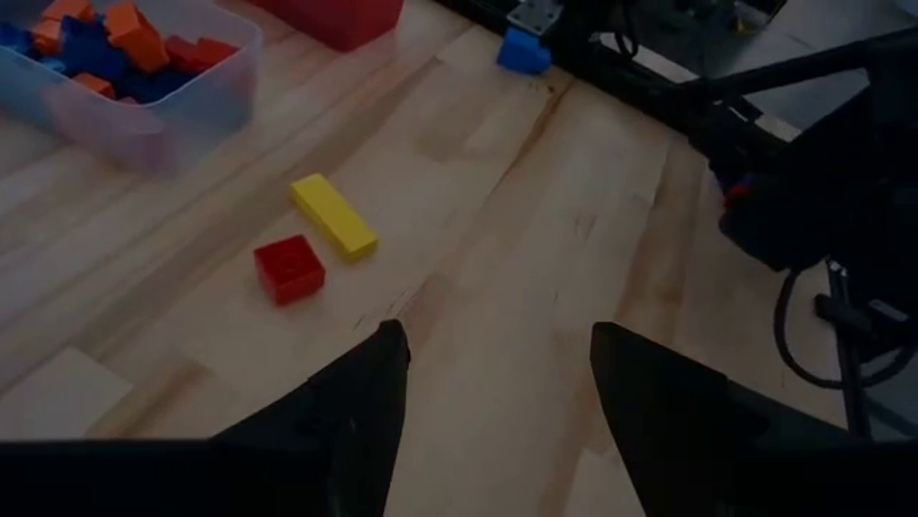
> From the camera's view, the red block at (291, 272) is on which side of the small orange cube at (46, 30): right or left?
right
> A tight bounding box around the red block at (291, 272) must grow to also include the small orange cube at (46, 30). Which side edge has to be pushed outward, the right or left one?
left
